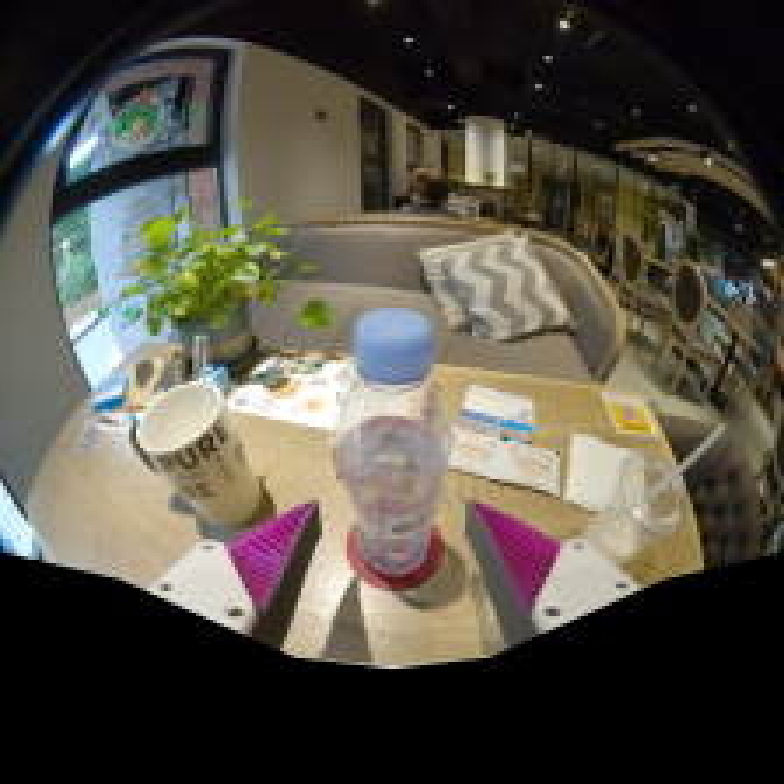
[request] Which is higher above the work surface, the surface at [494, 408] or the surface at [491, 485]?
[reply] The surface at [494, 408]
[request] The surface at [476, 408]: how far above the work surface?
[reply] About 24 mm
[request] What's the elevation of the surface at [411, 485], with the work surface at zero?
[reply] About 172 mm
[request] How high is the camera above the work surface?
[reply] About 276 mm
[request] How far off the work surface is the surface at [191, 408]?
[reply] About 105 mm
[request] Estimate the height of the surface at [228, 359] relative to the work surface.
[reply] About 28 mm
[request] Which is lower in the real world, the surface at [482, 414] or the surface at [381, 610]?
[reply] The surface at [381, 610]
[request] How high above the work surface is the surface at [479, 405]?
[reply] About 25 mm
